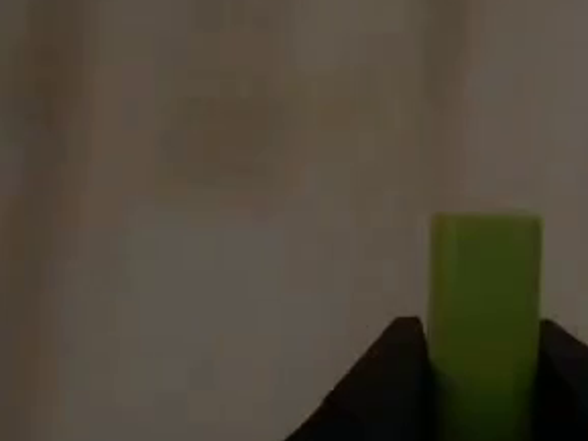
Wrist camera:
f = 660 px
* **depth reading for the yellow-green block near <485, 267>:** 8.3 centimetres
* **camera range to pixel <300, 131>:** 21.4 centimetres
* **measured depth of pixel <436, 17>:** 21.4 centimetres
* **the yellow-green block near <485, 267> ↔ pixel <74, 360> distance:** 15.9 centimetres
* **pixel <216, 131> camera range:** 22.0 centimetres
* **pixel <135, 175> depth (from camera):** 22.2 centimetres
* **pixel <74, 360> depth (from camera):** 21.0 centimetres
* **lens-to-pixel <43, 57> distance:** 24.1 centimetres
